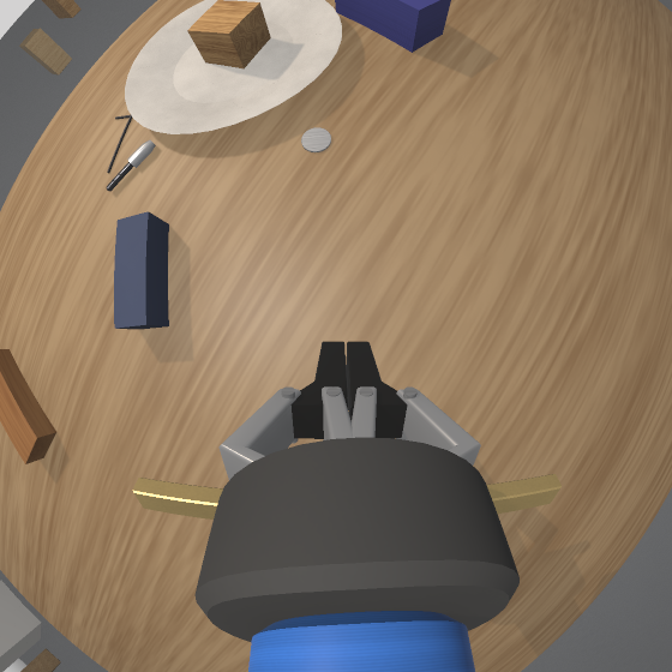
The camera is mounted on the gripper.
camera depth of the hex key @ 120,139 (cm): 23.0
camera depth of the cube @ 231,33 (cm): 17.9
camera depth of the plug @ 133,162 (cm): 22.1
